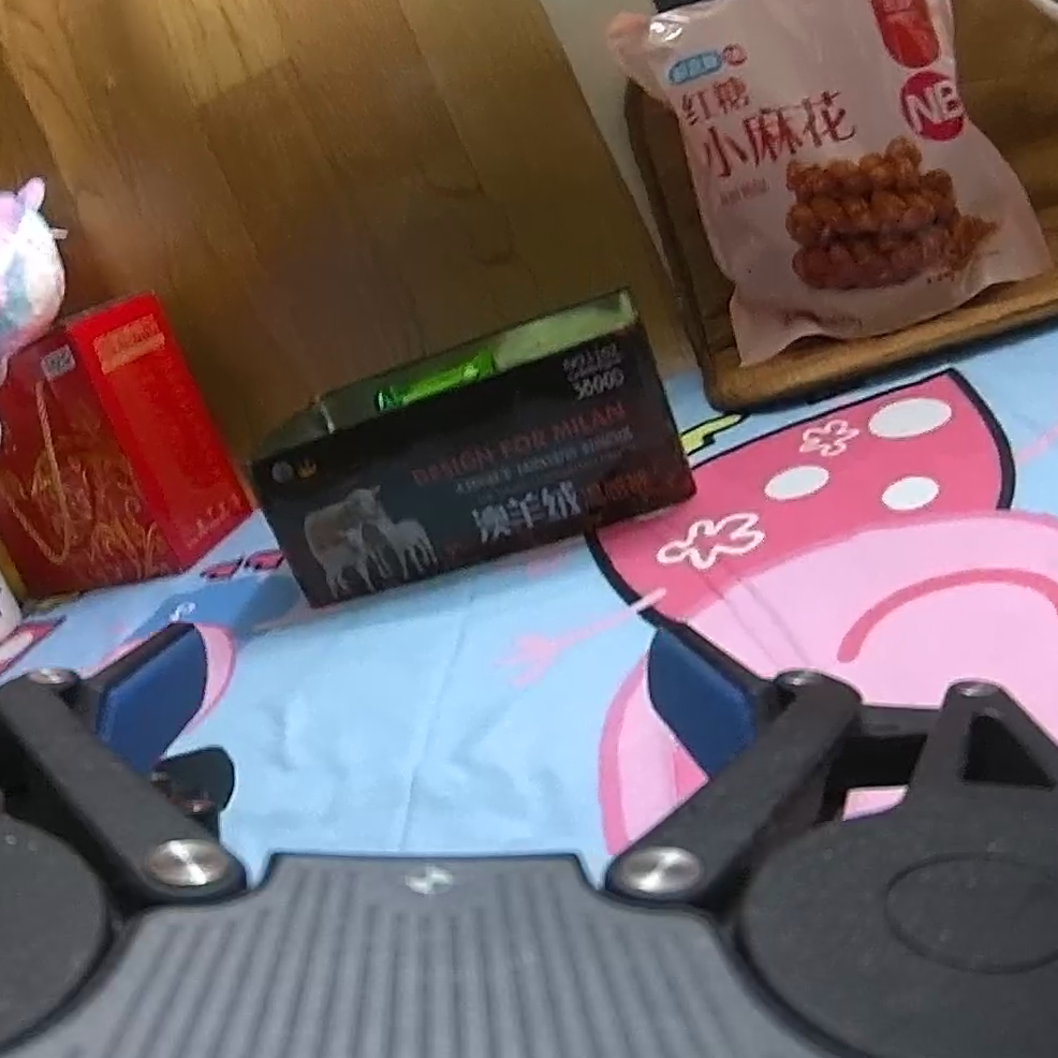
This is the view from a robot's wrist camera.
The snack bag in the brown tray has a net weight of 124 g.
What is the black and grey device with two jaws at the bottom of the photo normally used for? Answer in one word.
Gripping

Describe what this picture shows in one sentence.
A gripper with blue-padded jaws faces a black box with a green item in it, a red box and a pink snack bag in a brown tray, with a colourful cartoon-print cloth below and a wooden panel behind.

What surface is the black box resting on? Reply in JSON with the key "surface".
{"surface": "light blue cloth with a pink cartoon print"}

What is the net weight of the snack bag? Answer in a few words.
124 g

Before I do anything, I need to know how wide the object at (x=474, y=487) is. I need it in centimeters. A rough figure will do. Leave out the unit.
20

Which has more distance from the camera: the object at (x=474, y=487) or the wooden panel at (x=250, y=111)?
wooden panel

